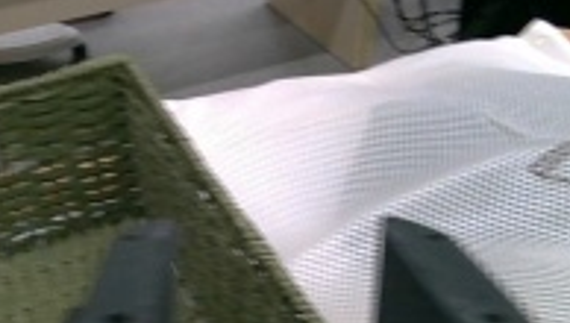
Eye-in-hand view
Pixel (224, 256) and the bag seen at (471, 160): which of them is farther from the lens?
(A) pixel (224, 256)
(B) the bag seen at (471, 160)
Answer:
B
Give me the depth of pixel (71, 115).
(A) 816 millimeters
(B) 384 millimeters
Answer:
B
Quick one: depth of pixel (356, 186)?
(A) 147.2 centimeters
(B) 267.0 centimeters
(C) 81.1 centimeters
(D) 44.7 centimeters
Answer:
D
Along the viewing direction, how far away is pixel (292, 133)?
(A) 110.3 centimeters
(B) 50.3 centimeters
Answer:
B
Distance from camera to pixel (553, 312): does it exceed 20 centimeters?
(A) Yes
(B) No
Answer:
A
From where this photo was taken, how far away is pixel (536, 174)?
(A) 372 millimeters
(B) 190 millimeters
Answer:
A
